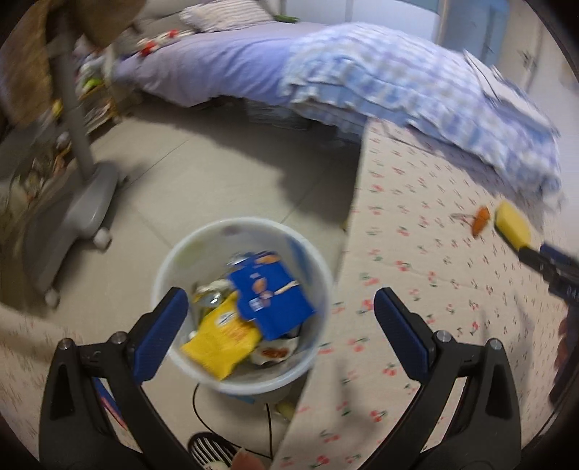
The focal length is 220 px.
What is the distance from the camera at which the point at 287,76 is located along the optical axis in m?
0.429

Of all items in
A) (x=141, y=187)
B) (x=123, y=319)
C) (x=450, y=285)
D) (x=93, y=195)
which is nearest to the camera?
(x=450, y=285)

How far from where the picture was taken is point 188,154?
2.625 feet

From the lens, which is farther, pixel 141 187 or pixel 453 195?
pixel 141 187

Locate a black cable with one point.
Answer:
[194, 405]

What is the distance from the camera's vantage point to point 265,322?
0.714 feet

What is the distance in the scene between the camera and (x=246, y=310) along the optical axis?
0.219m

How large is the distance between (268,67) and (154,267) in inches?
25.23

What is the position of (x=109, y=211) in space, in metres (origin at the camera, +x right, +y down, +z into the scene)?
(-0.638, -0.061, 0.647)

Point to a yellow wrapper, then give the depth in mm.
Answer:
[224, 336], 209 mm

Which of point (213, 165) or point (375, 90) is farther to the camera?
point (213, 165)

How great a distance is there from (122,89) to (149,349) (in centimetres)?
175.2

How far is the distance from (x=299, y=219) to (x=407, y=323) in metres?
0.556

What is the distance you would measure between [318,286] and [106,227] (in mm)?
753

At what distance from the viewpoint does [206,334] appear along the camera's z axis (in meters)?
0.209

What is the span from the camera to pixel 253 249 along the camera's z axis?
279mm

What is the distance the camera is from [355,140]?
82.6cm

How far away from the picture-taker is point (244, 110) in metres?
0.974

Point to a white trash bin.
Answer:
(326, 289)

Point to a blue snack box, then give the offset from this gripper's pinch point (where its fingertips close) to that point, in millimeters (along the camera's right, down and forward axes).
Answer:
(270, 293), offset (-12, 38, 110)

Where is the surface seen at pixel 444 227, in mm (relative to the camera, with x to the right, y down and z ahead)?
(220, 0, 239)
